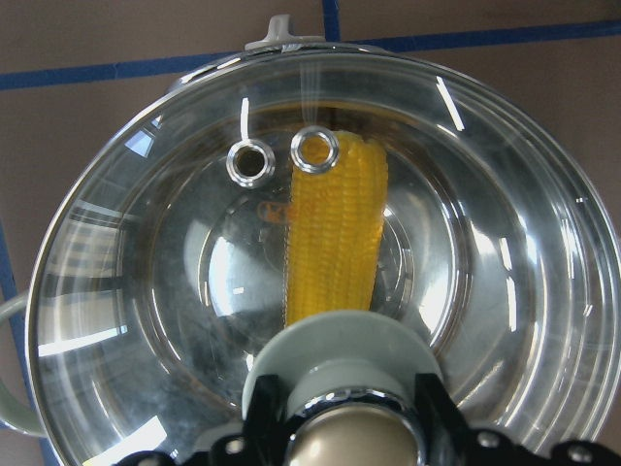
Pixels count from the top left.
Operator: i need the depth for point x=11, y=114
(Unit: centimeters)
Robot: 28.8 cm
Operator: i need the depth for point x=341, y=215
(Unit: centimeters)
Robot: 22.1 cm
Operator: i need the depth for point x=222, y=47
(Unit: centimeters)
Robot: 29.1 cm
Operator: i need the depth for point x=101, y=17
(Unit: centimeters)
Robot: 28.1 cm
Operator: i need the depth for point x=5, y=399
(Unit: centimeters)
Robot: 20.1 cm
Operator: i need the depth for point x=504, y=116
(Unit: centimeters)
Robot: 18.4 cm
